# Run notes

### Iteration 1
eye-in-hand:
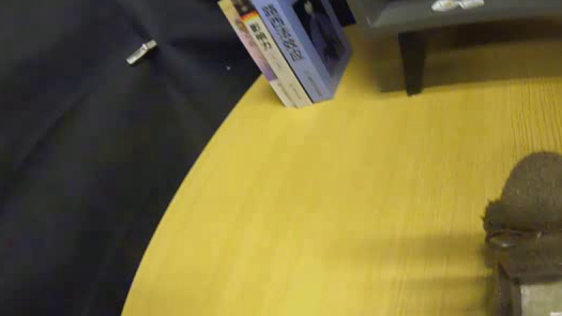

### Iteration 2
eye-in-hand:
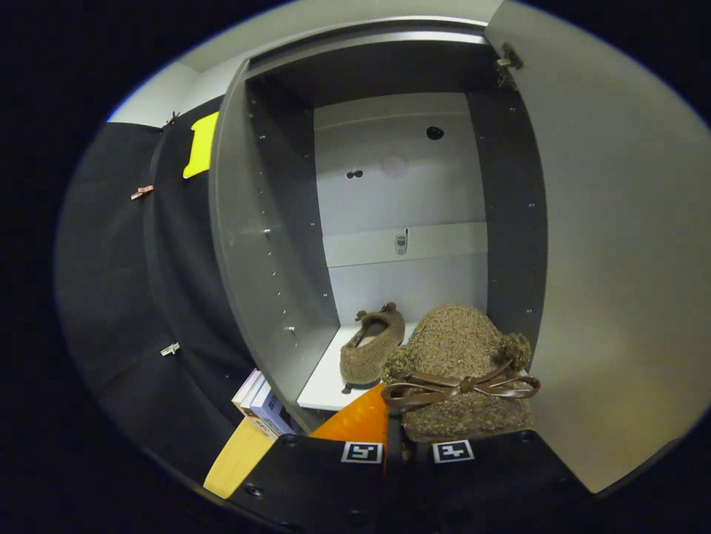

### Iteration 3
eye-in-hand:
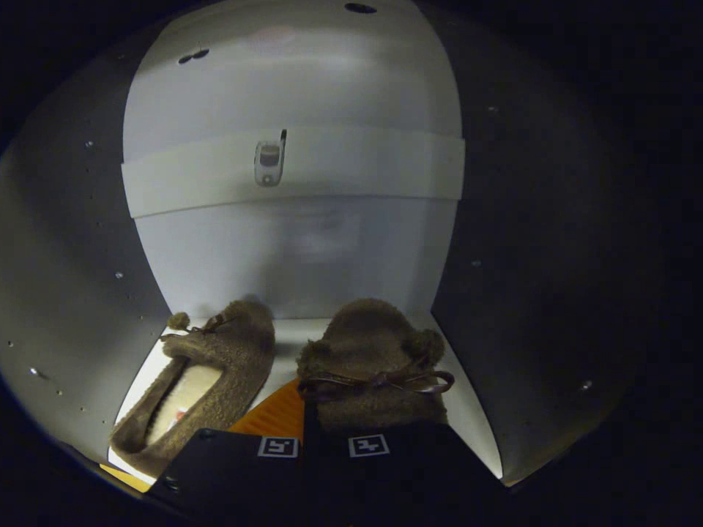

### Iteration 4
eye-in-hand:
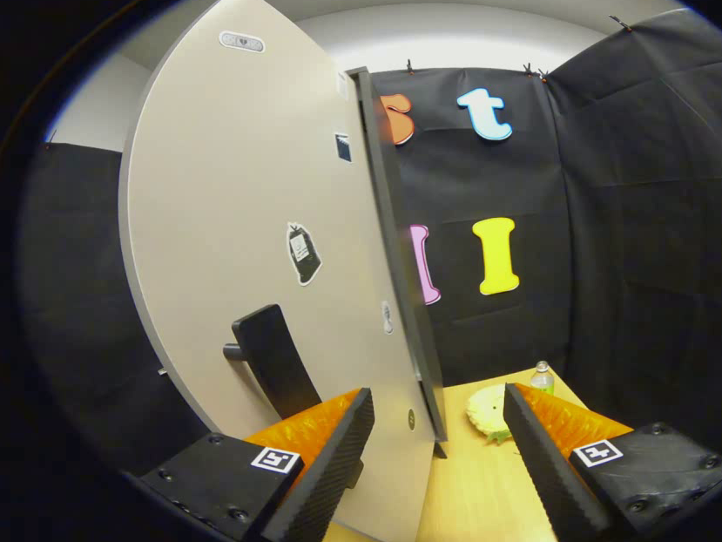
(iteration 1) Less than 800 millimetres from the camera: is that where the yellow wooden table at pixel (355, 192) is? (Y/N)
Y.
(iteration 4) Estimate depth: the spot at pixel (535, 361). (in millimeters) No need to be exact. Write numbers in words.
Nine hundred seventy-four millimetres.
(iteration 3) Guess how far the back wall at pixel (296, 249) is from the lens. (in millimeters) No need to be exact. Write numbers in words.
Two hundred thirty-three millimetres.
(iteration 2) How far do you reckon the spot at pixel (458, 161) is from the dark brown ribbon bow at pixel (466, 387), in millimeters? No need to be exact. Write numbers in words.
Four hundred ninety-two millimetres.
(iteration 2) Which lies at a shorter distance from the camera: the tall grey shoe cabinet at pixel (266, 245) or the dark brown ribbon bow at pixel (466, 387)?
The dark brown ribbon bow.
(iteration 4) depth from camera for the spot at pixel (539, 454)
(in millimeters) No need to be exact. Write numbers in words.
Sixty-nine millimetres.
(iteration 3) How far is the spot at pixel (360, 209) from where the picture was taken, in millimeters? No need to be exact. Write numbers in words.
Two hundred twenty-one millimetres.
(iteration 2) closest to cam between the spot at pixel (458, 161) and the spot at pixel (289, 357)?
The spot at pixel (289, 357).
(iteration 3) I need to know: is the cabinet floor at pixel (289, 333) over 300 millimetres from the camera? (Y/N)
N.
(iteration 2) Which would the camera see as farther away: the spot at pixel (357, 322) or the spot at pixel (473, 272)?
The spot at pixel (357, 322).
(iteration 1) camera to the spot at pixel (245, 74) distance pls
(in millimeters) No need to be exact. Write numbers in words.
Nine hundred thirty-one millimetres.
